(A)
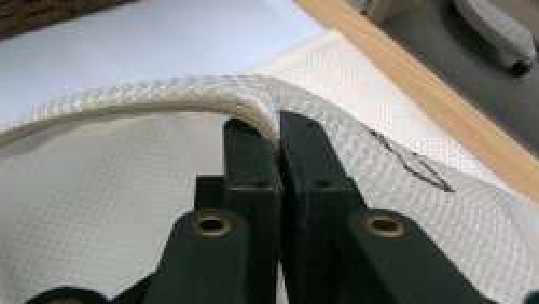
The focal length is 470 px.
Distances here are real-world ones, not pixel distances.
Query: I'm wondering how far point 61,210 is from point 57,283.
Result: 1.3 inches
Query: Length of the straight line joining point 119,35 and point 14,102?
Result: 3.5 inches
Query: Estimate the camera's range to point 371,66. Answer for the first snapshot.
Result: 14.4 inches
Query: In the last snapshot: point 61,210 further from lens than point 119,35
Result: no
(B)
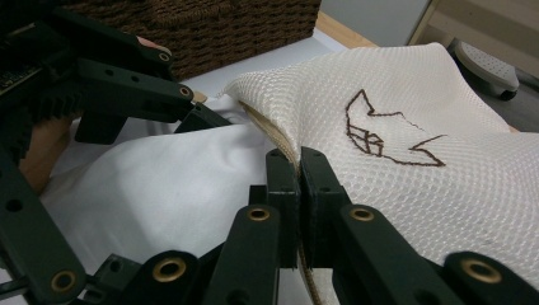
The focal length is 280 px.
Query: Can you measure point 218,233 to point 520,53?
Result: 54.6 inches
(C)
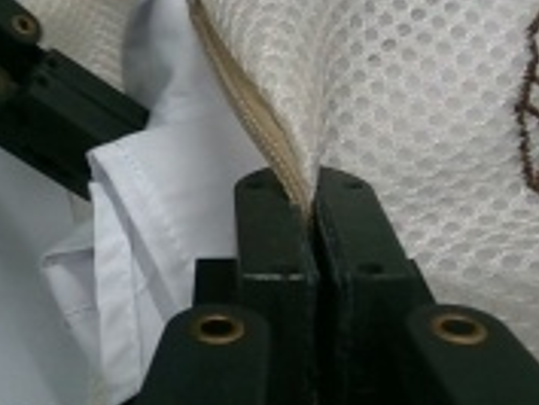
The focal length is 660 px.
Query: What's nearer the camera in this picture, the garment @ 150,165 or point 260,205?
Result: point 260,205
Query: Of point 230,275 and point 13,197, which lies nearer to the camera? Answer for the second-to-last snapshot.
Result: point 230,275
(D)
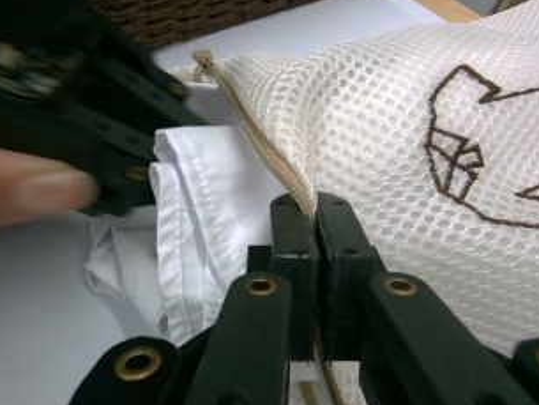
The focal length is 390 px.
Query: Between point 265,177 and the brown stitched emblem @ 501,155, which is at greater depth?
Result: the brown stitched emblem @ 501,155
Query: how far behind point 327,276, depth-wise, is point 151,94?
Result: 2.4 inches
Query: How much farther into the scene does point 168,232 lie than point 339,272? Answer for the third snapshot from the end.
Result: 1.2 inches
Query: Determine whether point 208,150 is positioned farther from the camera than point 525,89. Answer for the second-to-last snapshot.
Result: no
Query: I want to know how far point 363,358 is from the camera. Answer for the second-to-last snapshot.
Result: 3.1 inches
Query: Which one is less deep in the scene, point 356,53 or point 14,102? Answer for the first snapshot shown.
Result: point 14,102
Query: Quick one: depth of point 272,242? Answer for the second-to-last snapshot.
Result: 3.4 inches
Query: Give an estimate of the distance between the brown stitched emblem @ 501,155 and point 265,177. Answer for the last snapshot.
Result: 4.0 inches
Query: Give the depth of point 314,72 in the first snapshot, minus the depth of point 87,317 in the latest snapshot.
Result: 6.7 inches
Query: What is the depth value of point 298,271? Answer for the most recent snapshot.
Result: 3.1 inches
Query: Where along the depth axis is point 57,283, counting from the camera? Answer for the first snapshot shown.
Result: 7.7 inches
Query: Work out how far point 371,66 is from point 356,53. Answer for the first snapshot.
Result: 0.6 inches
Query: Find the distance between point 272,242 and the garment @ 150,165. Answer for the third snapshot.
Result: 1.8 inches
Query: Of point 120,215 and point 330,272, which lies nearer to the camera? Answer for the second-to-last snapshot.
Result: point 330,272
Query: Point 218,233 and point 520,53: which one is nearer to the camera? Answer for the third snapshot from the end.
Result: point 218,233
